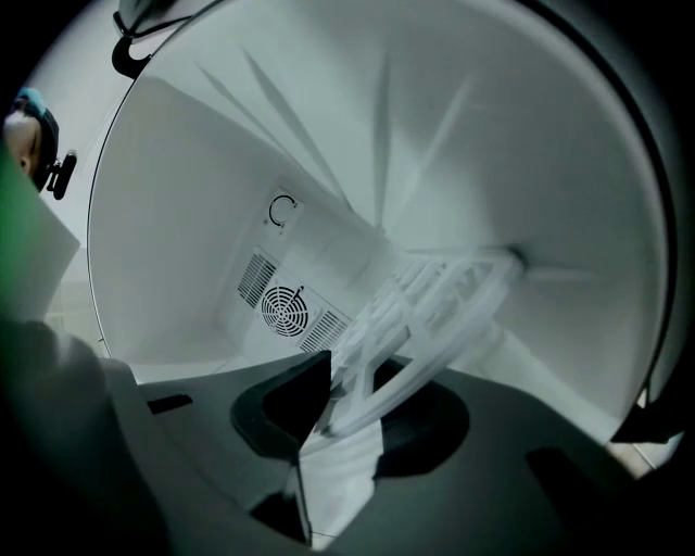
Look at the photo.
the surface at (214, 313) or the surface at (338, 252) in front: The surface at (338, 252).
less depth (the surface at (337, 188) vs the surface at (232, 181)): The surface at (337, 188).
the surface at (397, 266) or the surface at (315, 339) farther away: The surface at (315, 339).
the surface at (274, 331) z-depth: 24.5 cm.
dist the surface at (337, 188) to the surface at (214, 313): 31.9 cm.
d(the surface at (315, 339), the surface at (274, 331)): 7.2 cm.
